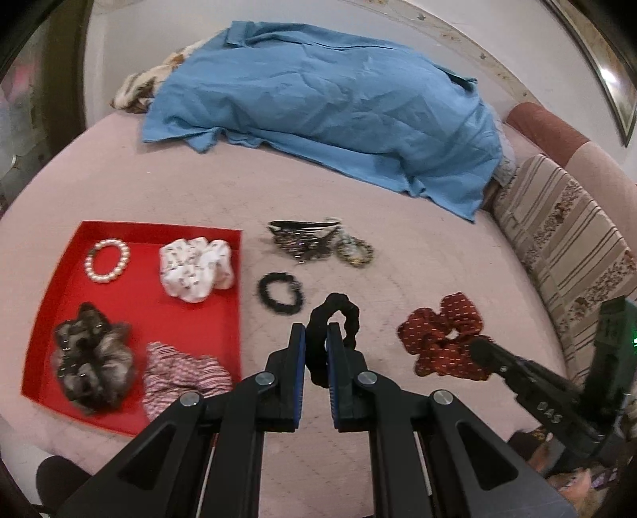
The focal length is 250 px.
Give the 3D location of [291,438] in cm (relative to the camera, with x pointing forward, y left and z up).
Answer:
(18.3, 2.3, -15.6)

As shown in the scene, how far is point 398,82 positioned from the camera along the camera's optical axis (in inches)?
17.79

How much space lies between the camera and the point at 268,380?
7.7cm

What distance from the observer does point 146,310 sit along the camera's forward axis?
0.692 ft

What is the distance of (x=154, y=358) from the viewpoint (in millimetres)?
161

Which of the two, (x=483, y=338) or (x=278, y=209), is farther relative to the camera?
(x=278, y=209)

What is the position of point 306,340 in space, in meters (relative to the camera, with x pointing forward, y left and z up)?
(0.114, 0.005, -0.035)

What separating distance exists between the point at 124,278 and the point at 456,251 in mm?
593

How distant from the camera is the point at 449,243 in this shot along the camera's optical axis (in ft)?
1.589

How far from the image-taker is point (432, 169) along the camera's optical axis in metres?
0.599

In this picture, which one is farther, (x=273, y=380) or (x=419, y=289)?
(x=419, y=289)

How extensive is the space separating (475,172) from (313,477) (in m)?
0.802

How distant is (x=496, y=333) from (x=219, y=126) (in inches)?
28.78

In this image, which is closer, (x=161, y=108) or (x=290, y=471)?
(x=290, y=471)

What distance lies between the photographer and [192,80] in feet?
1.365

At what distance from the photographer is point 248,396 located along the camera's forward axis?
0.069m

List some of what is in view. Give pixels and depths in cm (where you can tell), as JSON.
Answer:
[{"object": "striped scrunchie", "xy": [179, 379], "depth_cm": 16.0}, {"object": "striped cushion", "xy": [569, 247]}, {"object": "black hair tie", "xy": [349, 313]}, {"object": "white scrunchie", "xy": [195, 267], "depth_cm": 23.0}, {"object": "blue sheet", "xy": [339, 108], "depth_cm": 47.6}, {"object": "dark hair clip", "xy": [305, 237], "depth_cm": 31.1}]

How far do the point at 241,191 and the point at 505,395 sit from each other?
1.846ft
